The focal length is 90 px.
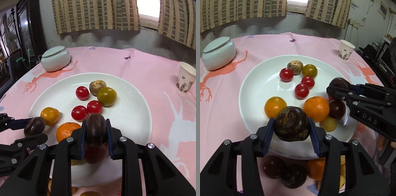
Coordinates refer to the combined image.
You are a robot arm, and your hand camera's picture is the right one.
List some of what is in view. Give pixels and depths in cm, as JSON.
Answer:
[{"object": "brown fruit", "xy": [294, 67], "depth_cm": 21.8}, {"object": "paper cup", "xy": [345, 49], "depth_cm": 30.8}, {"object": "green tomato", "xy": [309, 71], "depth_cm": 21.0}, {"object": "pale green lidded jar", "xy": [219, 52], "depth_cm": 17.7}, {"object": "dark purple mangosteen", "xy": [291, 125], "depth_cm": 10.0}, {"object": "yellow-orange tomato", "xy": [275, 106], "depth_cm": 14.0}]

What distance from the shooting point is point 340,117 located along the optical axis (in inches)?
6.23

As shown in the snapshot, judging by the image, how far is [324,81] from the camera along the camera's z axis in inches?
9.57

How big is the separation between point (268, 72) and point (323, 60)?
21.2 centimetres

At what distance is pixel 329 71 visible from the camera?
249 mm

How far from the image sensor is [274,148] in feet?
0.353

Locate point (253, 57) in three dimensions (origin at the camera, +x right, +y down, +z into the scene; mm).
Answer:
(-142, -134, 257)

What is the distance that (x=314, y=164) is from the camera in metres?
0.102

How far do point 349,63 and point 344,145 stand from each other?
38.1 cm

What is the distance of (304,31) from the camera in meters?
0.784

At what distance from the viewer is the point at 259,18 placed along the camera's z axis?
562 millimetres

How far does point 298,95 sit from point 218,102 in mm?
182

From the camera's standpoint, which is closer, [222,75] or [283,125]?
[283,125]

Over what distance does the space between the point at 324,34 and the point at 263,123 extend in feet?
3.587

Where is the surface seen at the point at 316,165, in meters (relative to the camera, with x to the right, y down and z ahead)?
(0.028, 0.092, 0.101)

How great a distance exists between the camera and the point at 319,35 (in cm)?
84.9

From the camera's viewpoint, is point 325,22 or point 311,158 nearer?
point 311,158

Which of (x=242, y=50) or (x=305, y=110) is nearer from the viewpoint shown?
(x=305, y=110)
